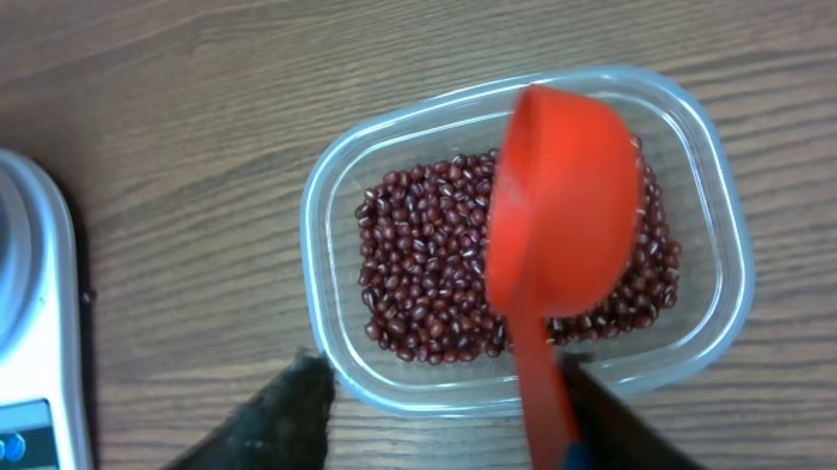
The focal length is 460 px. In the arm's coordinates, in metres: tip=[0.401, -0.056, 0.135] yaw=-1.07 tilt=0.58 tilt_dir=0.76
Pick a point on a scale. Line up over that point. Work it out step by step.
Scale: at (42, 394)
Going straight down, the gripper lands at: (485, 329)
Offset right in the image ≈ -0.249 m
Offset up in the image ≈ -0.046 m
Image right, in the arm's axes = (cos(yaw), sin(yaw)) = (cos(-1.07), sin(-1.07)) = (0.480, -0.877)
Image up, in the arm's axes = (-sin(yaw), cos(yaw)) = (0.877, 0.480)
Move = offset right * image right + offset up * image up = -0.249 * (0.480, -0.877) + (-0.046) * (0.877, 0.480) = (-0.160, 0.196) m
New position = tip + move = (0.401, -0.056) + (-0.160, 0.196) = (0.241, 0.140) m
Distance to move = sqrt((-0.160)^2 + 0.196^2) = 0.253 m
Lined up to begin with (within 0.02 m)? 0.253 >= 0.02, so no
